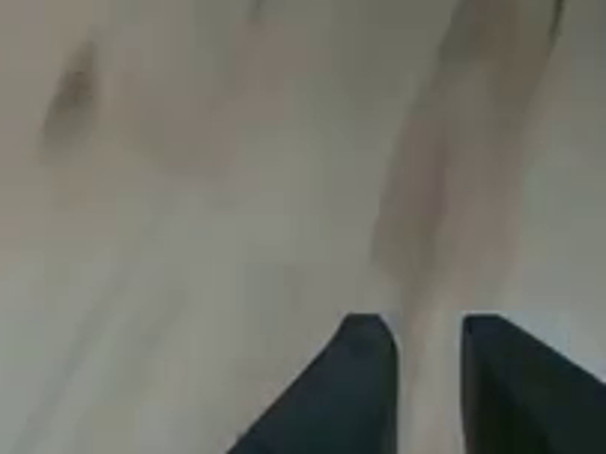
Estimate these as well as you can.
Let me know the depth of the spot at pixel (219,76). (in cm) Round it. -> 18 cm
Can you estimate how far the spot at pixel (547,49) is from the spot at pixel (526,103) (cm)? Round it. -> 1 cm
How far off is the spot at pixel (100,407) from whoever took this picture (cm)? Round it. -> 16 cm
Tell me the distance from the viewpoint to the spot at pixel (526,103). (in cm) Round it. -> 17 cm
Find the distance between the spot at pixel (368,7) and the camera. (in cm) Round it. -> 18 cm
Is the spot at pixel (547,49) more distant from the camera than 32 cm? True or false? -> false
